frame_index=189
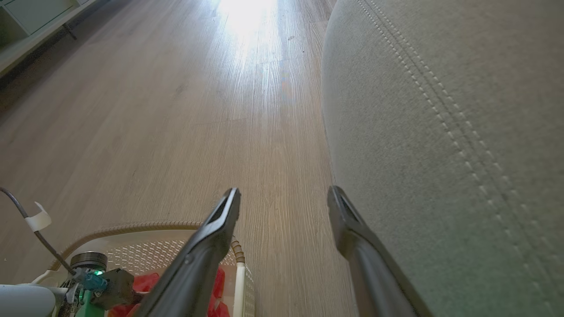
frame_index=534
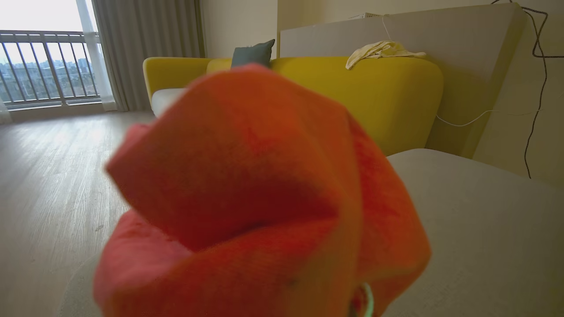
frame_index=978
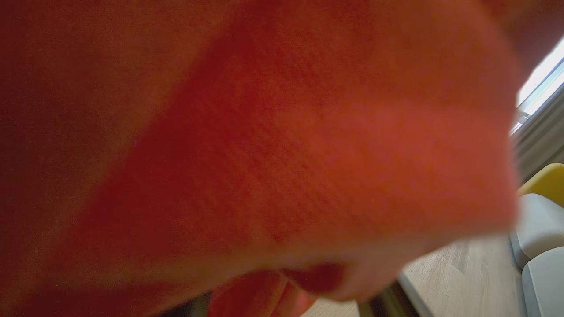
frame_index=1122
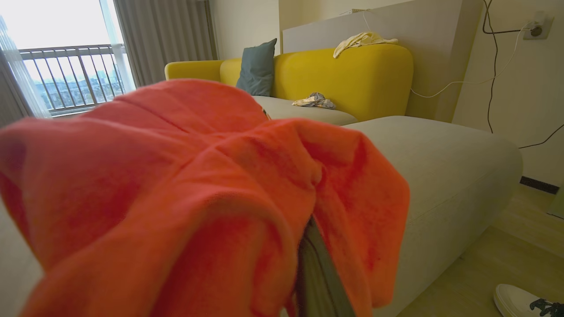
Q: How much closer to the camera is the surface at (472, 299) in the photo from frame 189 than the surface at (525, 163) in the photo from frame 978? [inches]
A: 89.7 inches.
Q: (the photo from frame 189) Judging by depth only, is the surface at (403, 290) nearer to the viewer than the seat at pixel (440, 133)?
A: Yes.
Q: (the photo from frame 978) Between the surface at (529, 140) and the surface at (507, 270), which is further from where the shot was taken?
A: The surface at (529, 140).
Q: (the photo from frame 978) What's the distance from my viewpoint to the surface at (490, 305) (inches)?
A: Around 34.5 inches.
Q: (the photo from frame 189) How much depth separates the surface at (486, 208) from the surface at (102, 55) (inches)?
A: Around 40.9 inches.
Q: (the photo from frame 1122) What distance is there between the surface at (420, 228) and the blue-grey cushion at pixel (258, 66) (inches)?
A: Around 64.7 inches.
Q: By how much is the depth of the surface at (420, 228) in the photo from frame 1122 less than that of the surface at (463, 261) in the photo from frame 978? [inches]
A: 27.9 inches.
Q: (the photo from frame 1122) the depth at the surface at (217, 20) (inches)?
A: Around 124.8 inches.
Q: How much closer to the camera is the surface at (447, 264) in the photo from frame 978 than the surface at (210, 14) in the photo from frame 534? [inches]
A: 69.0 inches.
